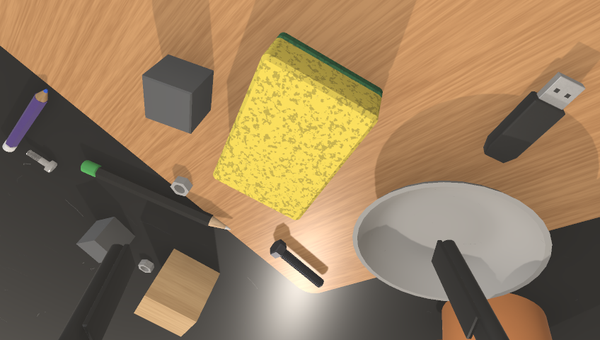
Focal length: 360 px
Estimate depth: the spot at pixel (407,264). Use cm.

About 25.1 cm

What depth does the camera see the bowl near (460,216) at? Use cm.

About 21.7 cm

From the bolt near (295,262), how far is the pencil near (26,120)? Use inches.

About 8.7 in

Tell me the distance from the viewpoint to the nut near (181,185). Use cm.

About 26.2 cm

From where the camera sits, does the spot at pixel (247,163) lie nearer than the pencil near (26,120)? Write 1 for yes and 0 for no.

1

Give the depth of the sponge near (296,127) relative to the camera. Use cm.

About 17.5 cm

